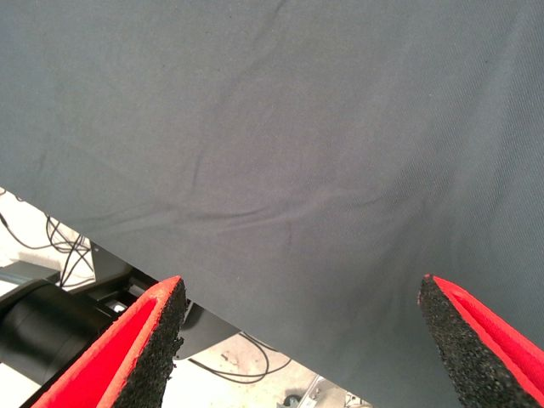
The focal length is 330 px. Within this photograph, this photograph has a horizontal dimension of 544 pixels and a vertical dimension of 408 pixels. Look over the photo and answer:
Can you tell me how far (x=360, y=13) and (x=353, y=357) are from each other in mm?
225

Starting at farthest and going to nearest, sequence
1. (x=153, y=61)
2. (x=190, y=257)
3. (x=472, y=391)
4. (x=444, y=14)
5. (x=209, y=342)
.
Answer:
1. (x=209, y=342)
2. (x=190, y=257)
3. (x=153, y=61)
4. (x=444, y=14)
5. (x=472, y=391)

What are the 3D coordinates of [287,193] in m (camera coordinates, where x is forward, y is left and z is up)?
(0.219, -0.009, 0.011)

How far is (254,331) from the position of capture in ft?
0.81

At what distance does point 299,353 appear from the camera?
243 mm

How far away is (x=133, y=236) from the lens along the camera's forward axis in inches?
9.75

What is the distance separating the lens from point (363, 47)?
0.625 feet

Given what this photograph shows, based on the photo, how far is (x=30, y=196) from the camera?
256mm

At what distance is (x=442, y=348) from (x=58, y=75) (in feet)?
0.91

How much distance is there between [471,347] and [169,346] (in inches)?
2.87

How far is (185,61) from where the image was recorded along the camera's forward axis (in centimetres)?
21.1

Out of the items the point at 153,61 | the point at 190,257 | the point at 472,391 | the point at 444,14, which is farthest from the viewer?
the point at 190,257

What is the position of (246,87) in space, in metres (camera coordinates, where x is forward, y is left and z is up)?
(0.208, 0.017, 0.078)

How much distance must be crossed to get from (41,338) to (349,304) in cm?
45.6

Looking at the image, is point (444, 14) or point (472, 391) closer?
point (472, 391)

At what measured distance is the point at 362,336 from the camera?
9.05 inches

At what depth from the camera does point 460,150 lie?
0.19 meters

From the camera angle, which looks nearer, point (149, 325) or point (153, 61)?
point (149, 325)

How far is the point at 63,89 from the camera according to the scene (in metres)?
0.23

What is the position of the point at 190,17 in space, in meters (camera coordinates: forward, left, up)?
(0.205, 0.053, 0.122)

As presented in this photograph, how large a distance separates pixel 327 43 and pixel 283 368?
1310mm

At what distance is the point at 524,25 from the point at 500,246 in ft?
0.41

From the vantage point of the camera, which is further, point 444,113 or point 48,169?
point 48,169
